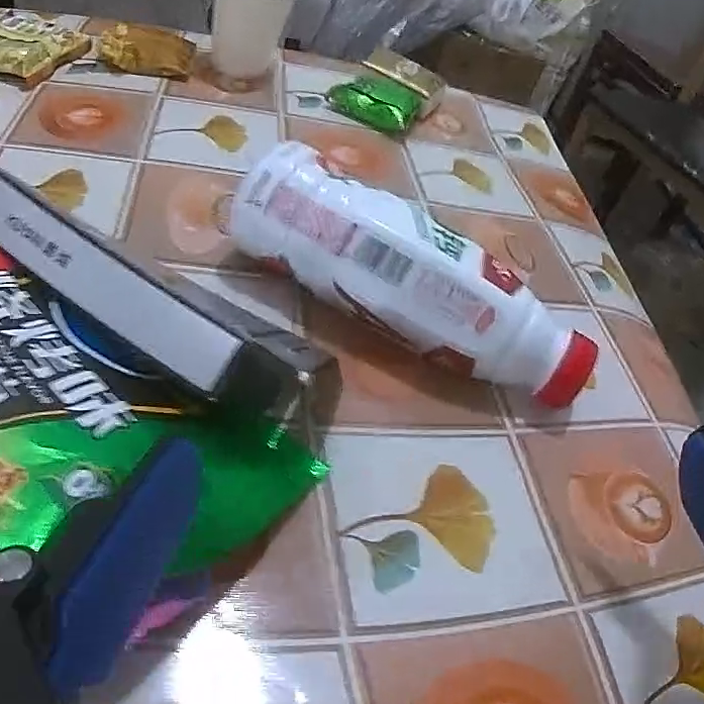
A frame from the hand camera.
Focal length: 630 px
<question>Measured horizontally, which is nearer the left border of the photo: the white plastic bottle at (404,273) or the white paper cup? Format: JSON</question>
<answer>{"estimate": "the white paper cup"}</answer>
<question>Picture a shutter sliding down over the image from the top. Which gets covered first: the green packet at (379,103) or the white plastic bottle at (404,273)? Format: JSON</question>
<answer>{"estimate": "the green packet"}</answer>
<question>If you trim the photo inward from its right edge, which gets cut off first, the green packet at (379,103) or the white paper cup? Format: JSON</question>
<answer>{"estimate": "the green packet"}</answer>
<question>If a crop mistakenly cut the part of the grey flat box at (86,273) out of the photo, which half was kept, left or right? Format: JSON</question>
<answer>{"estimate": "right"}</answer>
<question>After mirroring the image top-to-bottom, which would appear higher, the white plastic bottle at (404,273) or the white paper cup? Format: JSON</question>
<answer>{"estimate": "the white plastic bottle"}</answer>
